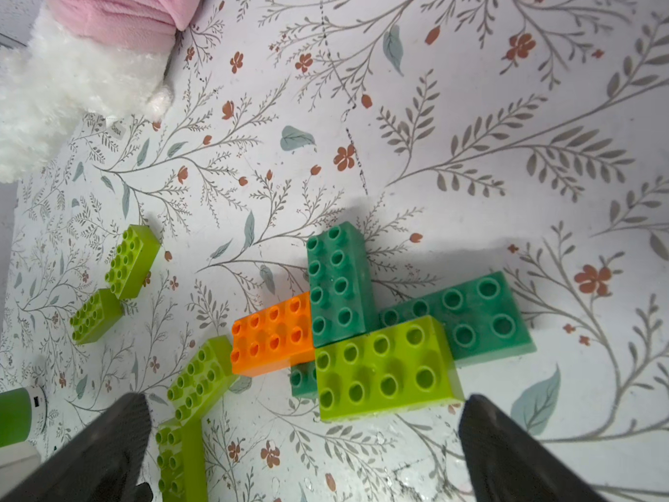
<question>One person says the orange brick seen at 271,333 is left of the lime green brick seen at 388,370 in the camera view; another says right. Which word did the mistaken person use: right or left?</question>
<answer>right</answer>
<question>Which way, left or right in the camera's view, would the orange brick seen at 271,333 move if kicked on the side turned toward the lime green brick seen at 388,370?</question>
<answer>left</answer>
